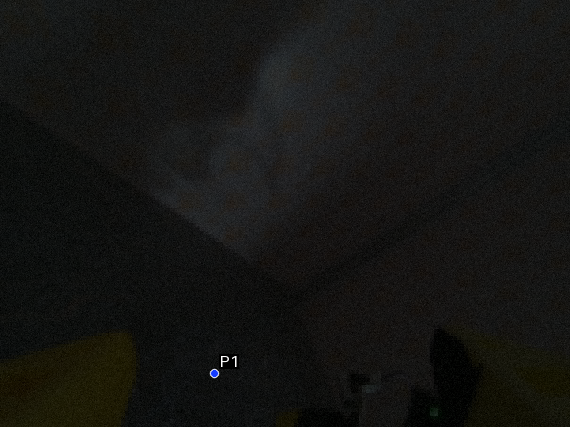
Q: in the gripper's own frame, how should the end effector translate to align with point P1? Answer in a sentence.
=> Shift 94 millimetres left and 324 millimetres down.
